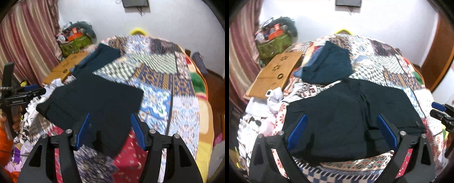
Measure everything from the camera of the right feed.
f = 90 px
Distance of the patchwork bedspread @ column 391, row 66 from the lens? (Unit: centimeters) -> 51.0
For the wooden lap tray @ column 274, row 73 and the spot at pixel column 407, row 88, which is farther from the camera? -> wooden lap tray @ column 274, row 73
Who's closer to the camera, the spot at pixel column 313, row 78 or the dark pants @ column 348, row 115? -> dark pants @ column 348, row 115
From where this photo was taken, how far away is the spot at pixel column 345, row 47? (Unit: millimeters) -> 626
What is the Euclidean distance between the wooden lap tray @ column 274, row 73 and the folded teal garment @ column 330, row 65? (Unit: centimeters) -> 41.3
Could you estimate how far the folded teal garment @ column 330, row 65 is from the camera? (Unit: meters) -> 0.446
